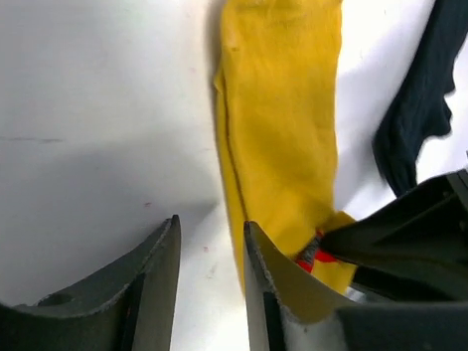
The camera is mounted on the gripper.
1. For the sock at pixel (418, 114), the stationary target, which direction must the yellow cloth at pixel (274, 82) be moved horizontally in the image?
right
2. If the sock at pixel (418, 114) were pushed to the yellow cloth at pixel (274, 82), would it move closer to the viewer or farther from the viewer?
closer
